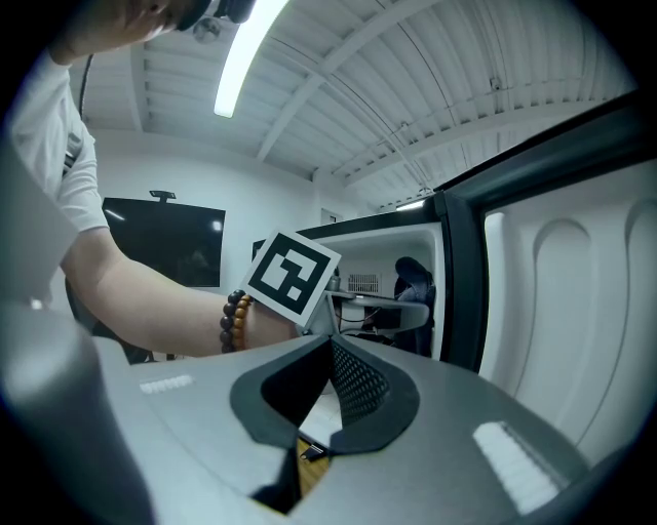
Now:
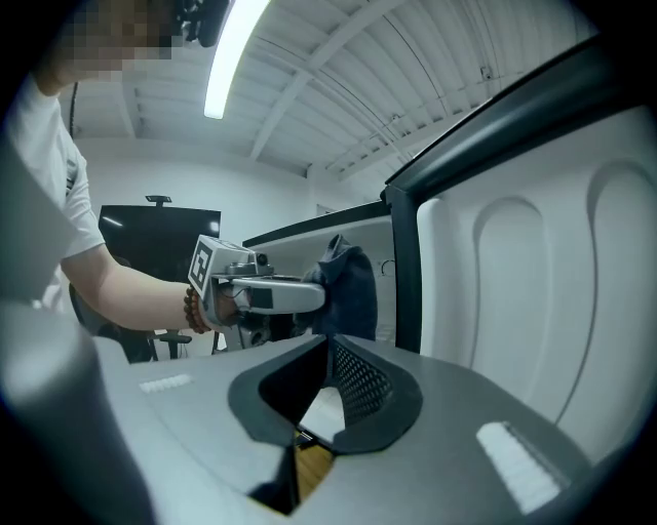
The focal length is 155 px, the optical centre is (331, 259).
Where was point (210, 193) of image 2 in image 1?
[216, 192]
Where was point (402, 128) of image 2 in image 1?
[410, 136]
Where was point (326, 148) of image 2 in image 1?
[334, 152]
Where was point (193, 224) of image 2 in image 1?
[196, 222]
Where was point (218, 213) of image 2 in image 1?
[222, 212]
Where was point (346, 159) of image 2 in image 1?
[352, 164]
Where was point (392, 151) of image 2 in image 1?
[399, 158]
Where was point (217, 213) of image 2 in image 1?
[221, 212]
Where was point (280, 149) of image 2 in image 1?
[287, 151]
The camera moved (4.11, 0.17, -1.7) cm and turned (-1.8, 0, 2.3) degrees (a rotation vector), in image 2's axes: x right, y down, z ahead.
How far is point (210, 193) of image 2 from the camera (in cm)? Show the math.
Match in image 1: (216, 192)
Lens distortion: too large to triangulate
Depth by eye ~ 150.4 cm
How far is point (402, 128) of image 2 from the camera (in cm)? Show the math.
Match in image 1: (410, 136)
Lens distortion: too large to triangulate
Depth by eye ~ 155.7 cm
